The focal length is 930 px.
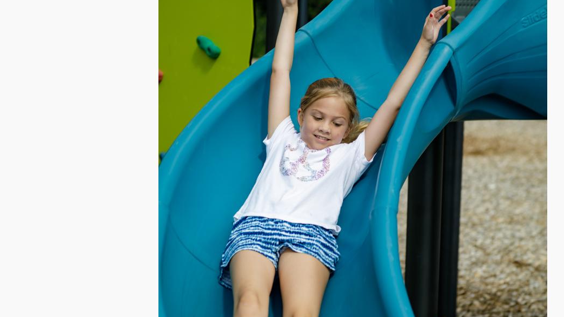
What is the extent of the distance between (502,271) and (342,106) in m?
3.75

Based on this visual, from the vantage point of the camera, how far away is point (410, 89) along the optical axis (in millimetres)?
3370

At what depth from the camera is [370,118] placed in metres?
3.73

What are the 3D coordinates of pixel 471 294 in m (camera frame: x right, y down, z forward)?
(1.29, 0.93, 6.25)

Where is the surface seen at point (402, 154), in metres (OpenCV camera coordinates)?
(0.40, -0.01, 3.11)

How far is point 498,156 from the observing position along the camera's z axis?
11745 mm

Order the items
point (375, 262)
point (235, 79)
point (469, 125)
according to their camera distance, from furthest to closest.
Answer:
point (469, 125) > point (235, 79) > point (375, 262)

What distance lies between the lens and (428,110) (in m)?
3.31

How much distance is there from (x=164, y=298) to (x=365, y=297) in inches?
24.9

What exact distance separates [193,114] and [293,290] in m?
2.35

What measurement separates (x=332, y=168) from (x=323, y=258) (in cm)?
36

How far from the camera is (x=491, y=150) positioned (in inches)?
479

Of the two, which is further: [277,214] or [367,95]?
[367,95]

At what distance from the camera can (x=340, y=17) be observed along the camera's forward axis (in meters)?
3.82

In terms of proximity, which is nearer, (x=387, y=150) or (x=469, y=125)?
(x=387, y=150)

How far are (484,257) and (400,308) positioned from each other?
15.2 feet

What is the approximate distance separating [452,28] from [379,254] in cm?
184

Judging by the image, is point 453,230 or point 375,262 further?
point 453,230

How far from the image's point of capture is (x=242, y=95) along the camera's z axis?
11.3 feet

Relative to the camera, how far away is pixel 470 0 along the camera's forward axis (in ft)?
15.3

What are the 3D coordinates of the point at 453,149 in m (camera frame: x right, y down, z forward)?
(1.02, -0.05, 5.45)

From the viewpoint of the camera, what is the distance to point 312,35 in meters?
3.73

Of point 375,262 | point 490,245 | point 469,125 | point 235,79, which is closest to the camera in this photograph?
point 375,262
